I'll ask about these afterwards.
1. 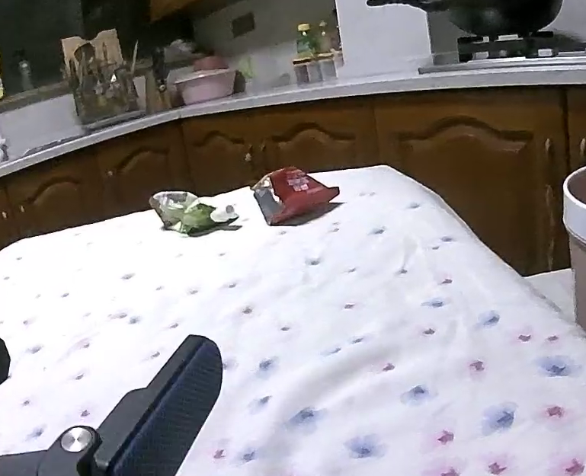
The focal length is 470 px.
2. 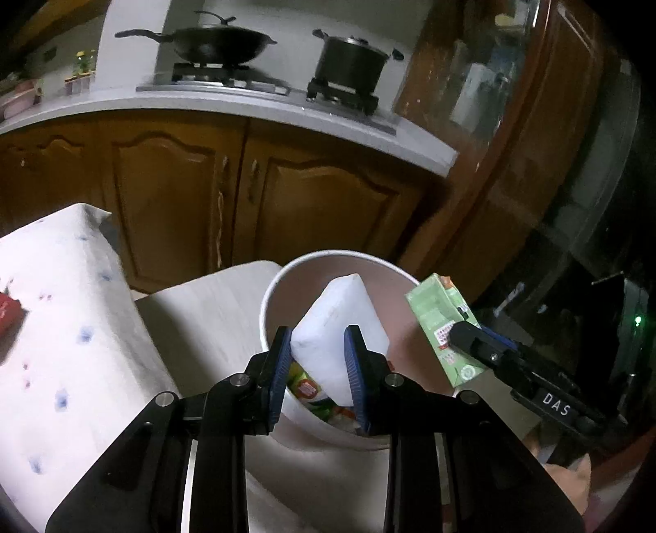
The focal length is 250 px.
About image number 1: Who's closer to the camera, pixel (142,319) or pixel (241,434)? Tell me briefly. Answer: Pixel (241,434), by the look of it.
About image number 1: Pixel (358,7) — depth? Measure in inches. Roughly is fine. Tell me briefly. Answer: About 53 inches.
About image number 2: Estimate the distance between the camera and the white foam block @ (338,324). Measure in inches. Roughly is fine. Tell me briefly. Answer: It's roughly 5 inches from the lens.
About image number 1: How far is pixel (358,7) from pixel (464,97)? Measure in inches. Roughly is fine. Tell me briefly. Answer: That's roughly 25 inches.
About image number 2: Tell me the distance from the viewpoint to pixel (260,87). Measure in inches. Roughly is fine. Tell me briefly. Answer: 21 inches or so.
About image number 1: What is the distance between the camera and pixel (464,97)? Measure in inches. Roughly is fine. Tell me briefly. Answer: 35 inches.
